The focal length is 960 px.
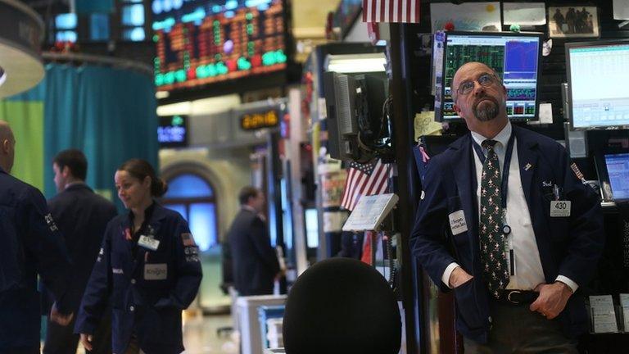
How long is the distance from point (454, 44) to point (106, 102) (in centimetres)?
687

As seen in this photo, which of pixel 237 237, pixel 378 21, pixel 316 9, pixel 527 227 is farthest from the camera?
pixel 316 9

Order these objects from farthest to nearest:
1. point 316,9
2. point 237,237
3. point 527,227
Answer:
point 316,9 → point 237,237 → point 527,227

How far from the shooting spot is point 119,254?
16.5 ft

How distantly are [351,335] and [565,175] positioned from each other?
0.96 m

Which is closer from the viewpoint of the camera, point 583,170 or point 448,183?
point 448,183

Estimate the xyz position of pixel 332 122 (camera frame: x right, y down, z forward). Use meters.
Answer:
(0.09, -0.28, 4.88)

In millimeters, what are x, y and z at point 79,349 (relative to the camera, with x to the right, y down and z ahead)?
(-2287, 1674, 9367)

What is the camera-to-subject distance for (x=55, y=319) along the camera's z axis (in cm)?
474

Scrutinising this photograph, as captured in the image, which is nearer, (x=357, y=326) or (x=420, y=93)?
(x=357, y=326)

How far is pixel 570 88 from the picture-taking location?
4359mm

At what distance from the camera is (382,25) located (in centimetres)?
501

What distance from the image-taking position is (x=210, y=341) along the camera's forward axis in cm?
1184

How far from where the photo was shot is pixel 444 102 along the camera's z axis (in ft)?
13.7

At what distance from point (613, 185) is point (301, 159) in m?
5.00

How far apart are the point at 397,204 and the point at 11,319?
1849mm

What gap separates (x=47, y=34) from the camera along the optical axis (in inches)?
598

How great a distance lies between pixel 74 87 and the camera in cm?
1019

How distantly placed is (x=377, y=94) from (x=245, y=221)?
5570mm

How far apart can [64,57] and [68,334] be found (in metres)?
4.99

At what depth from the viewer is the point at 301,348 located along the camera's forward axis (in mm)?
3520

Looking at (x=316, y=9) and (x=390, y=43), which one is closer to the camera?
(x=390, y=43)

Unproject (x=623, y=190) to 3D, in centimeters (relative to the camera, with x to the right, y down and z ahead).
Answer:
(138, 6, 429)
